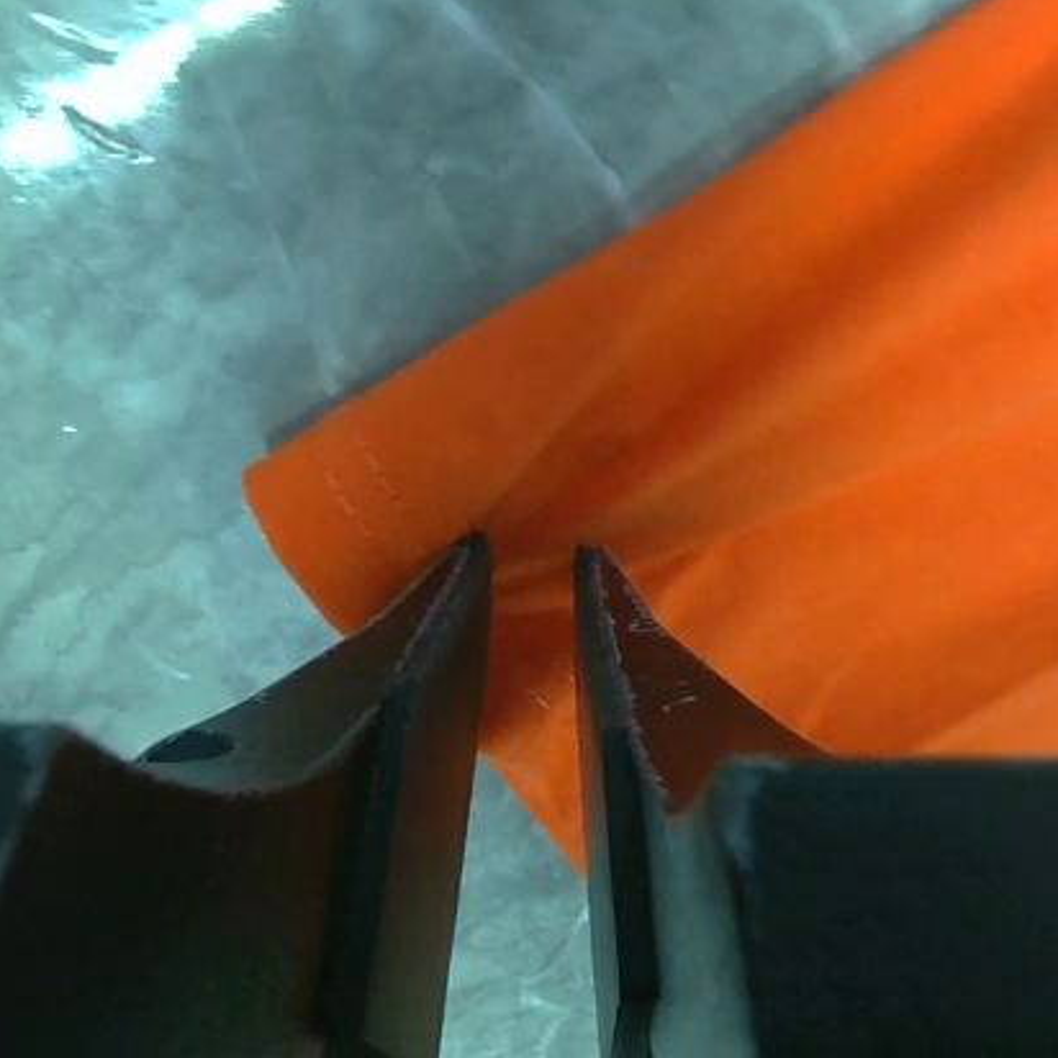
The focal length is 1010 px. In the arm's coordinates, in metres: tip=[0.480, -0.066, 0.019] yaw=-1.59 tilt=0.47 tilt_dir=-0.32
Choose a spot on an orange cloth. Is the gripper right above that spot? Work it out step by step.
Orange cloth: at (971, 422)
Spot straight below the gripper: (524, 556)
Error right in the image: about 0.070 m
Error up in the image: about 0.018 m
Image right, in the arm's axes = (cos(yaw), sin(yaw)) = (cos(-1.59), sin(-1.59)) = (-0.019, -1.000)
Image up, in the arm's axes = (-sin(yaw), cos(yaw)) = (1.000, -0.019)
Move = error right * image right + error up * image up = 0.070 * (-0.019, -1.000) + 0.018 * (1.000, -0.019) = (0.017, -0.070) m
Target = tip + move = (0.480, -0.066) + (0.017, -0.070) = (0.497, -0.136) m
Distance to move = sqrt(0.017^2 + (-0.070)^2) = 0.072 m
Lined up (within 0.02 m)? 0.072 >= 0.02, so no
